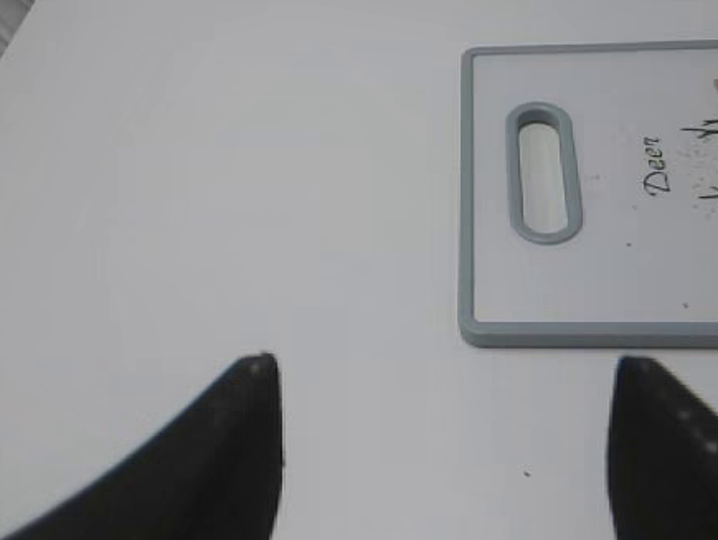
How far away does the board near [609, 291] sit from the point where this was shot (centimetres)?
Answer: 39.9 cm
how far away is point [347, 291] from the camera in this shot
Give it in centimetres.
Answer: 42.8 cm
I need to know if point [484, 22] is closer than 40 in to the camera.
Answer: Yes
